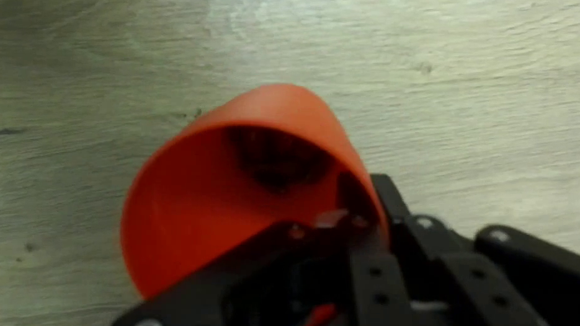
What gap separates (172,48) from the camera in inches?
9.71

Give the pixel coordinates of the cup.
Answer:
[183, 210]

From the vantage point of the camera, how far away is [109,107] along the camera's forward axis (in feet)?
0.817

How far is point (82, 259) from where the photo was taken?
26.9 cm

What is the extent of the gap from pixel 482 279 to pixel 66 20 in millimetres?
231

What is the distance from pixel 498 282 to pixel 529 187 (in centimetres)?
23.8

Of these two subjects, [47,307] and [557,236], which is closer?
[47,307]

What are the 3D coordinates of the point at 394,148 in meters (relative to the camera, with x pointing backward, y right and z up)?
(-0.283, 0.064, 0.009)

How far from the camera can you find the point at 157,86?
0.251 m

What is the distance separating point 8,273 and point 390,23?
267mm

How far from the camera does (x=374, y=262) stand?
0.334ft

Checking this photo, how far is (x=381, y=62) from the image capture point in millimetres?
268

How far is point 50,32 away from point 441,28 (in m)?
0.216

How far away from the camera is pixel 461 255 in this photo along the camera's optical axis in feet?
0.348

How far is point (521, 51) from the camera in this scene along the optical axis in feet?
0.921

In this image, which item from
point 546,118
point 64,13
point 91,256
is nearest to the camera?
point 64,13

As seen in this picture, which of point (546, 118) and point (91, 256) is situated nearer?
point (91, 256)

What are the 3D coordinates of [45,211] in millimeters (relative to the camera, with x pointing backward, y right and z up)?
(-258, -141, -28)
